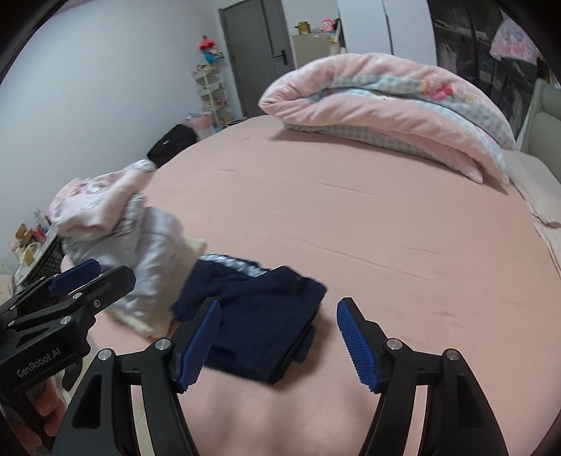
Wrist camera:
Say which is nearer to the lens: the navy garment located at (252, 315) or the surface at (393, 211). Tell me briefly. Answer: Going with the navy garment located at (252, 315).
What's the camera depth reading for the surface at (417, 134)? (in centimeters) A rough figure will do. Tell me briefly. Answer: About 51 cm from the camera.
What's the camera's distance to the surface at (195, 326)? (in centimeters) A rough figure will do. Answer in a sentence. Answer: It's roughly 9 cm from the lens.
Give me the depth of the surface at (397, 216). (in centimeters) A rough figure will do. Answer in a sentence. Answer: Its depth is about 42 cm.
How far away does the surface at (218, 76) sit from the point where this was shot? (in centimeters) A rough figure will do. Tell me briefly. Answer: Depth: 189 cm.
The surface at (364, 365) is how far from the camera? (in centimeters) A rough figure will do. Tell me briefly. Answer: Maybe 8 cm.
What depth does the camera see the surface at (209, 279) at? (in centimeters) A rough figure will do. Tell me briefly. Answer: Somewhere near 24 cm.
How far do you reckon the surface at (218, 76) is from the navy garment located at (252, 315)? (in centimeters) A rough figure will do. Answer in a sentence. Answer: It's about 270 cm.
